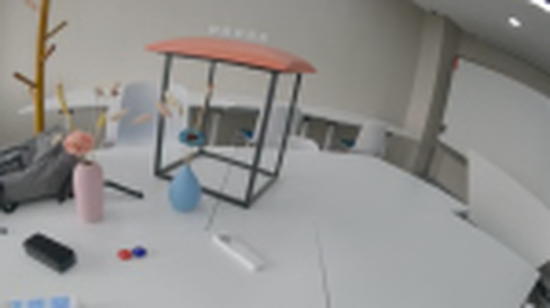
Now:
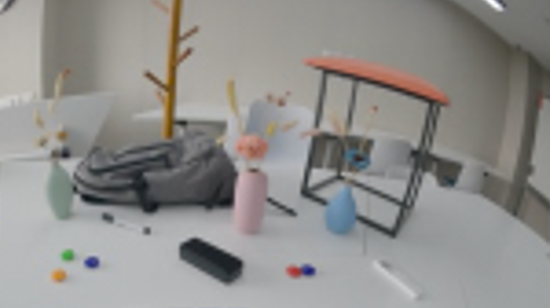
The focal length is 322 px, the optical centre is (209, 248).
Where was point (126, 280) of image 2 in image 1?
out of view
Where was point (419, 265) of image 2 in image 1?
[269, 235]
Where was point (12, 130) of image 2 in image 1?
out of view
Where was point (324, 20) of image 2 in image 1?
out of view
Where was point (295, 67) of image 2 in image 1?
hidden
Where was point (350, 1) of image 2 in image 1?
out of view
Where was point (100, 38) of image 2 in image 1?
out of view
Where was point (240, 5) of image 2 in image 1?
out of view
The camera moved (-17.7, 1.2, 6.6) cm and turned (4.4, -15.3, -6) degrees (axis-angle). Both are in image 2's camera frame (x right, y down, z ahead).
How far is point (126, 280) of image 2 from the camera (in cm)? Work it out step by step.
In image 1: out of view, so can't triangulate
Depth by eye ~ 60.1 cm
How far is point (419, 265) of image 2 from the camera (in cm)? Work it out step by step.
In image 1: (269, 235)
Lens distortion: too large to triangulate
Depth by eye ~ 72.1 cm
